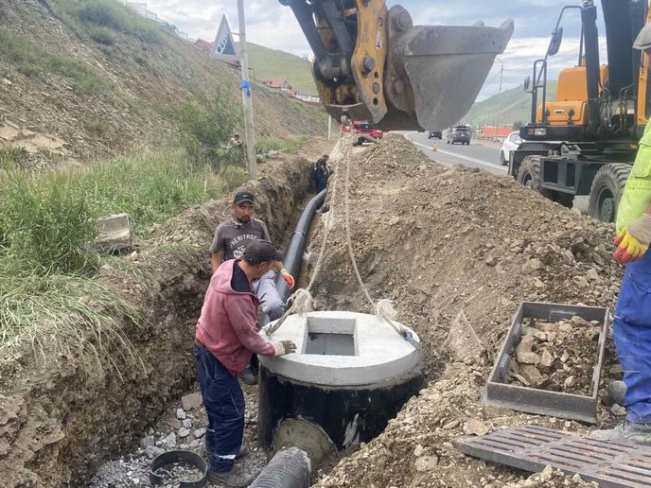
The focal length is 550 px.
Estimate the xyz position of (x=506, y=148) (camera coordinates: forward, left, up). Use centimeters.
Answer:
(1832, -608, 319)

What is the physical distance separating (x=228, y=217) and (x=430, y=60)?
388 centimetres

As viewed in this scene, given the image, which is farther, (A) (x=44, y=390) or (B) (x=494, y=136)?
(B) (x=494, y=136)

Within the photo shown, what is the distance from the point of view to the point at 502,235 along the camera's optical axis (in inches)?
232

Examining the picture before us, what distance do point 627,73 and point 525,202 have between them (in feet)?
8.49

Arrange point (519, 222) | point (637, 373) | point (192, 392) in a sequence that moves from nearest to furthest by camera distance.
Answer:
point (637, 373)
point (192, 392)
point (519, 222)

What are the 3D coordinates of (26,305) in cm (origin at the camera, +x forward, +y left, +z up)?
(377, 201, -41)

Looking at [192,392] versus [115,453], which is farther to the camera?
[192,392]

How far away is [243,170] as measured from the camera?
10.4 m

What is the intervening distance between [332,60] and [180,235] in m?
2.80

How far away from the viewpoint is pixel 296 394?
389cm

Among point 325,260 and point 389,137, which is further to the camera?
point 389,137

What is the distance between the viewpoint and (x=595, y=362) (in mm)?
3238

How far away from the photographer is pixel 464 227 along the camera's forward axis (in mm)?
6026

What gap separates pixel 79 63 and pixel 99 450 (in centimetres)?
1567

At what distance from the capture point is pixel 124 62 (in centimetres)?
2090

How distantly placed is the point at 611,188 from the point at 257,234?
5012mm

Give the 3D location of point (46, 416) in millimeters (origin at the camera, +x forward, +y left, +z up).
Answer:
(3255, 1623, -1006)

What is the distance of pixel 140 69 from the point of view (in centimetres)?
2147

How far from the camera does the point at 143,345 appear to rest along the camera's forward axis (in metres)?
4.47

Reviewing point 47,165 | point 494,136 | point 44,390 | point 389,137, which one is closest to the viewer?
point 44,390

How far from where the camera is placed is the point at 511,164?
1201 centimetres

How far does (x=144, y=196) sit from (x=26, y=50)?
10.1 meters
